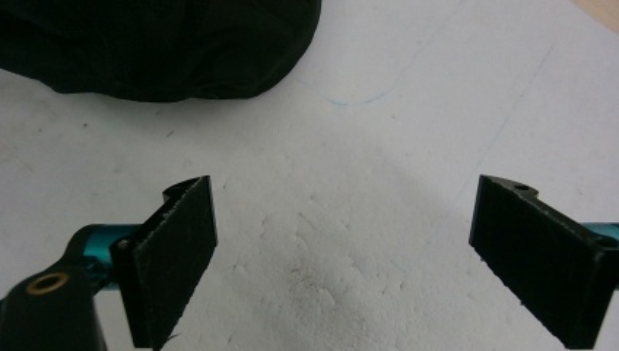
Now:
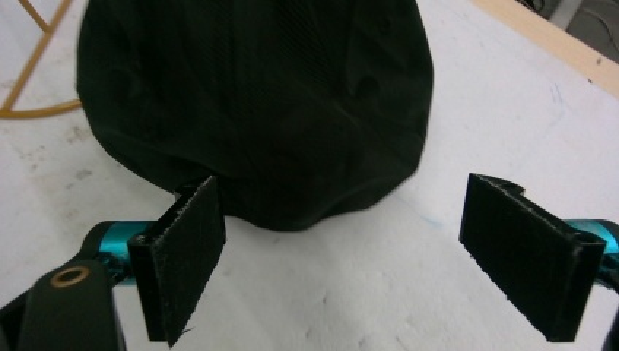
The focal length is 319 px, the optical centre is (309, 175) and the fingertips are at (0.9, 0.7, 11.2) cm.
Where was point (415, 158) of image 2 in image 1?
[310, 37]
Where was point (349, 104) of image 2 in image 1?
out of view
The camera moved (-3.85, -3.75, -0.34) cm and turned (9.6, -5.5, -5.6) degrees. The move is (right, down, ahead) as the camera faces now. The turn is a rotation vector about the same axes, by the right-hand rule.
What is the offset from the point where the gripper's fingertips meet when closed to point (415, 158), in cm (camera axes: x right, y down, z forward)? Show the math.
Match in image 1: (310, 37)
Lens distortion: small
Without the rotation = (310, 37) rotated by (-9.6, 5.5, 5.6) degrees = (350, 98)
Shift in x = 350 - 415 = -65 px
Pixels from centre = 350 - 309 = 41 px
Depth = (focal length × move right - pixels from centre × move ahead) / shift = (319 × (-3.85) - 41 × (-0.34)) / (-65) = (-1228.15 - (-13.94)) / (-65) = -1214.21 / (-65) = 18.7 cm
Right of the camera = (x - centre x) × depth / focal length = (415 - 309) × 18.7 / 319 = 6.2 cm
Down from the camera = (y - centre y) × depth / focal length = (158 - 175) × 18.7 / 319 = -1.0 cm
Offset = (right, down, depth) - fingertips = (6.2, -1.0, 18.7) - (0.9, 0.7, 11.2) = (5.3, -1.7, 7.5) cm
Between the fingers? no
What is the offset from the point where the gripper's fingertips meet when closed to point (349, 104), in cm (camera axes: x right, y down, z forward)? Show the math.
Match in image 1: out of view, so can't triangulate
Depth ≈ 15.5 cm
Right of the camera = (x - centre x) × depth / focal length = (349 - 309) × 15.5 / 319 = 1.9 cm
Down from the camera = (y - centre y) × depth / focal length = (104 - 175) × 15.5 / 319 = -3.4 cm
Offset = (right, down, depth) - fingertips = (1.9, -3.4, 15.5) - (0.9, 0.7, 11.2) = (1.0, -4.1, 4.3) cm
Between the fingers? no
